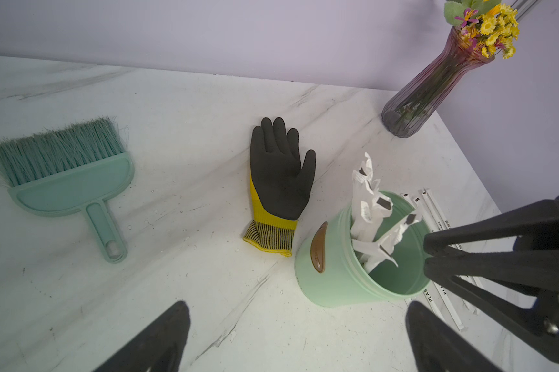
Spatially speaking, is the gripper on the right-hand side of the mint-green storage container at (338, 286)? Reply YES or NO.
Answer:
NO
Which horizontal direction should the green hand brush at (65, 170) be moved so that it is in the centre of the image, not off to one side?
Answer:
right
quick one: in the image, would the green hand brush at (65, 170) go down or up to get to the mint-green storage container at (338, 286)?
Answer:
down
